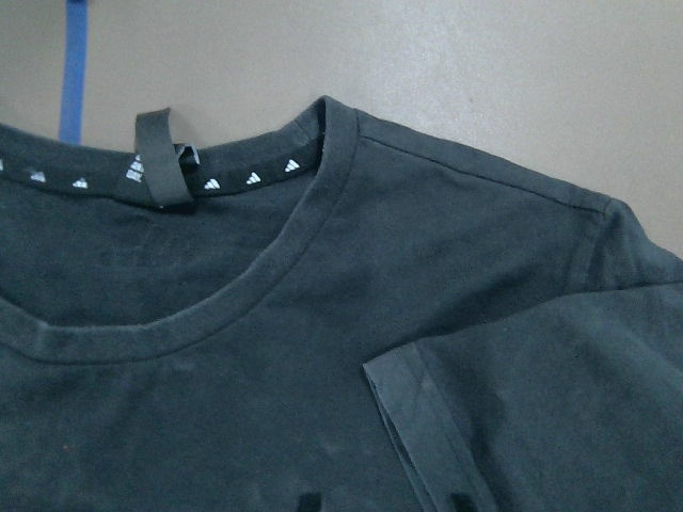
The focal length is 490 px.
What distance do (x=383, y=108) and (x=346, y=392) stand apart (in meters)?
0.139

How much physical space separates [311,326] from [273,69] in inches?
5.07

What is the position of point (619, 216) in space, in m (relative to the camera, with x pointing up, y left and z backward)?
(0.018, -0.132, -0.235)

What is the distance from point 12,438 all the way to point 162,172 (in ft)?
0.422

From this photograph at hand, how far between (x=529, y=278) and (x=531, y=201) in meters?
0.039

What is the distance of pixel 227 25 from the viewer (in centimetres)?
24.9

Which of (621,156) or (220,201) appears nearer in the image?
(220,201)

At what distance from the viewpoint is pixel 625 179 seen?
0.249m

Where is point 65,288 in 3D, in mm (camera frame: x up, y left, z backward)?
(-15, 122, -218)

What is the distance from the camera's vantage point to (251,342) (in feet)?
0.719

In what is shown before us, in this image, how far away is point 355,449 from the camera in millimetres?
216

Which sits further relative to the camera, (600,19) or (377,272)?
(600,19)

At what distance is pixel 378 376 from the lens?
221 mm

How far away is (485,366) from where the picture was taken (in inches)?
8.75

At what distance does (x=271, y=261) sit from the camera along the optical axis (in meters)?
0.225

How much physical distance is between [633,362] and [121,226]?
241 mm

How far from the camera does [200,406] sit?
21.3cm

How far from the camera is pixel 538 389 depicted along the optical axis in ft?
0.723

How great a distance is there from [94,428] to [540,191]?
0.755ft

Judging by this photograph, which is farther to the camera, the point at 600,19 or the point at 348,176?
the point at 600,19

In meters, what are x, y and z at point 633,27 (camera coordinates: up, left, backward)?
(0.123, -0.157, -0.265)
